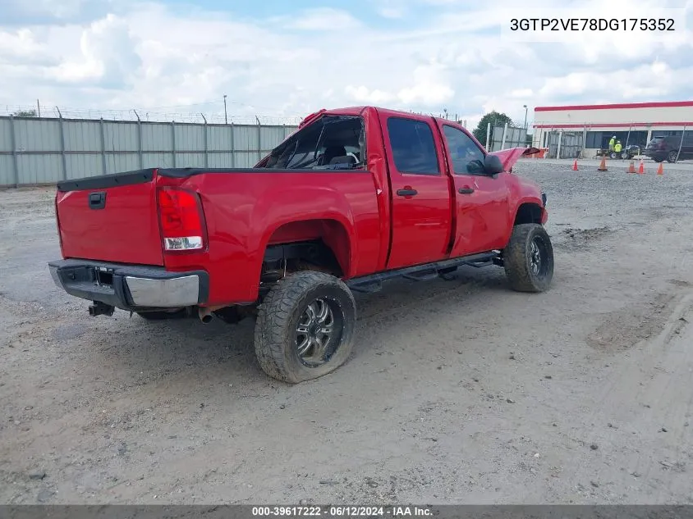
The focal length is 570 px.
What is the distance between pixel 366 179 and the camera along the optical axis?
15.0 ft

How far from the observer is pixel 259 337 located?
13.2 ft

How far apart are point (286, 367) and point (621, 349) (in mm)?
2866

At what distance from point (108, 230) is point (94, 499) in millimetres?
1832

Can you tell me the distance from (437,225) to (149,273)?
271 centimetres

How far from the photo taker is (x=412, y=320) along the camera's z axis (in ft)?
18.4

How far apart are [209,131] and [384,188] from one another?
67.9ft

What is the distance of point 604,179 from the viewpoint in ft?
64.9

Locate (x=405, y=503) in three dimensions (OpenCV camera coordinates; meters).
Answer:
(0.29, 1.20, 2.80)

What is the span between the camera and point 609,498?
287 cm

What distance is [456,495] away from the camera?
9.43 feet

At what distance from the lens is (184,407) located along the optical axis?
12.5ft

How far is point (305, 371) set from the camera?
13.6 ft

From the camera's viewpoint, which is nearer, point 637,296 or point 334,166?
point 334,166

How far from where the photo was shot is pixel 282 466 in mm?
3115

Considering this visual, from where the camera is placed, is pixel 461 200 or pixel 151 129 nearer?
pixel 461 200

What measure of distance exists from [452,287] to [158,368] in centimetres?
373

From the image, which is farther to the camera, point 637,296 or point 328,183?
point 637,296

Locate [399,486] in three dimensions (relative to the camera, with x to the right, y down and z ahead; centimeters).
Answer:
(27, 116, 293)

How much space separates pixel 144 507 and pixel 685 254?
8.53 metres

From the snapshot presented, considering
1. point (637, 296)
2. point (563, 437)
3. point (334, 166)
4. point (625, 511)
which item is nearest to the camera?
point (625, 511)

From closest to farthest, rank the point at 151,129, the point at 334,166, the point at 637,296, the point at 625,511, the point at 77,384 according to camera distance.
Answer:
the point at 625,511 → the point at 77,384 → the point at 334,166 → the point at 637,296 → the point at 151,129

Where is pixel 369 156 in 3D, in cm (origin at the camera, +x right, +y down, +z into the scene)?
(19, -86, 475)
